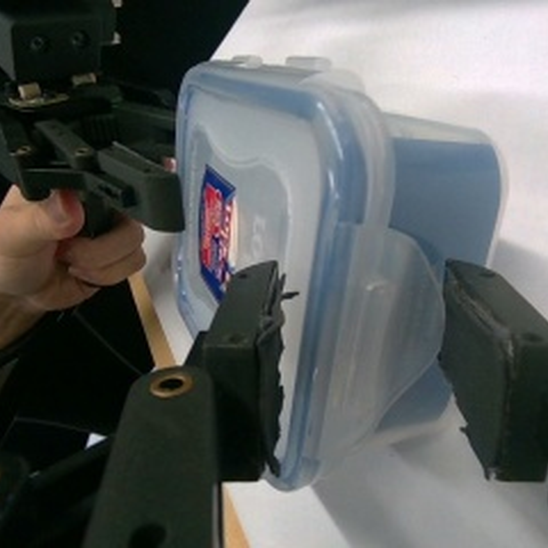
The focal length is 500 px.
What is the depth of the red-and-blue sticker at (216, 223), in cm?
17.2
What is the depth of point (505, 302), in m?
0.082
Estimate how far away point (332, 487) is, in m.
0.158
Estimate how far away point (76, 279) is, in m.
0.290
